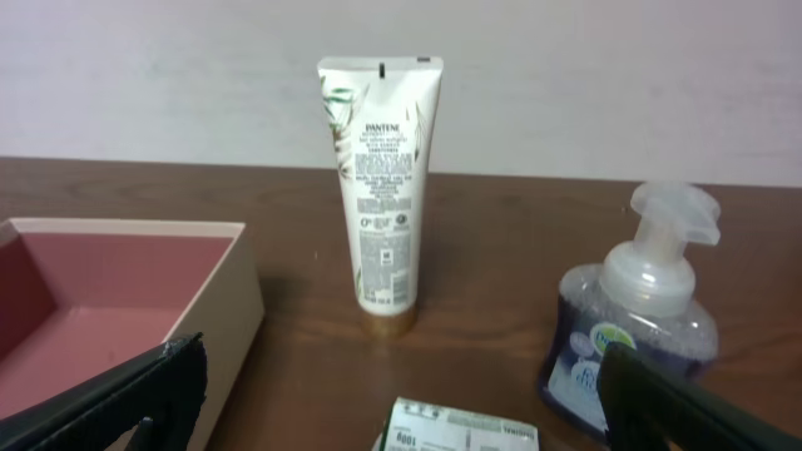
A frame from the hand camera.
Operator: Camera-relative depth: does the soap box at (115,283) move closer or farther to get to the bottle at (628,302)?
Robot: closer
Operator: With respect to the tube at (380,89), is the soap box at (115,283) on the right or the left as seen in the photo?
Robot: left
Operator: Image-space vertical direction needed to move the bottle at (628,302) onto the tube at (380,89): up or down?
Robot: up
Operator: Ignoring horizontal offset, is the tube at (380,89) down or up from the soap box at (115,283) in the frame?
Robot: up
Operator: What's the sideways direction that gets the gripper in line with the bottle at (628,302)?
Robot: right
